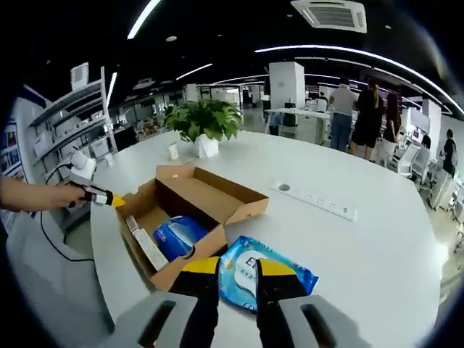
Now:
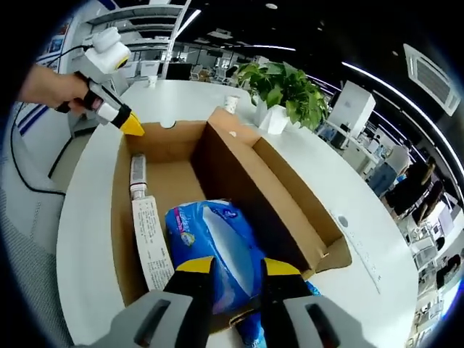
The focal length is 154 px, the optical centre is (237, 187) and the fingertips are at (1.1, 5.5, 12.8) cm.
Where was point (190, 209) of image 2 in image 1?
[162, 226]
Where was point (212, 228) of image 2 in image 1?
[174, 229]
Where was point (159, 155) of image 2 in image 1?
[139, 210]
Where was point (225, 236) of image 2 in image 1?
[181, 229]
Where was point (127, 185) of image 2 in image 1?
[130, 232]
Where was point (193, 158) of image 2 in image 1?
[159, 202]
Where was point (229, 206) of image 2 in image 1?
[181, 216]
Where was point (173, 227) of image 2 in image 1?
[157, 237]
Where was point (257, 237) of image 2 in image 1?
[199, 223]
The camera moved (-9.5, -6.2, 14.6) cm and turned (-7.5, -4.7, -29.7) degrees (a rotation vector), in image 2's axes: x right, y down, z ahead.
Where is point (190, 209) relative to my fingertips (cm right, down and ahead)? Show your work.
Match in image 1: (162, 226)
Lens distortion: noticeable, but triangulation still works here
Without the rotation = (162, 226) rotated by (7.5, 4.7, 29.7) degrees = (173, 168)
Shift in y = 168 − 209 = -41 px
Pixels from centre = 168 − 187 = -19 px
Depth = (focal length × move down − pixels from centre × move ahead) ÷ shift = (154 × (-6.2) − (-19) × 14.6) ÷ (-41) = (-954.8 − (-277.4)) ÷ (-41) = -677.4 ÷ (-41) = 16.5 cm
Right of the camera ≈ -5.2 cm
Down from the camera ≈ 2.5 cm
From the fingertips = (right, down, depth) − fingertips = (-5.2, 2.5, 16.5) − (1.1, 5.5, 12.8) = (-6.3, -3.0, 3.7) cm
If I closed now, would that point be between the fingertips? no
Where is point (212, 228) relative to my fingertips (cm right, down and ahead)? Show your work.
Match in image 1: (174, 229)
Lens distortion: small
Without the rotation = (174, 229) rotated by (7.5, 4.7, 29.7) degrees = (182, 176)
Shift in y = 176 − 228 = -52 px
Pixels from centre = 176 − 187 = -11 px
Depth = (focal length × move down − pixels from centre × move ahead) ÷ shift = (154 × (-6.2) − (-11) × 14.6) ÷ (-52) = (-954.8 − (-160.6)) ÷ (-52) = -794.2 ÷ (-52) = 15.3 cm
Right of the camera ≈ -2.5 cm
Down from the camera ≈ 4.3 cm
From the fingertips = (right, down, depth) − fingertips = (-2.5, 4.3, 15.3) − (1.1, 5.5, 12.8) = (-3.6, -1.2, 2.5) cm
If I closed now, would that point be between the fingertips? no
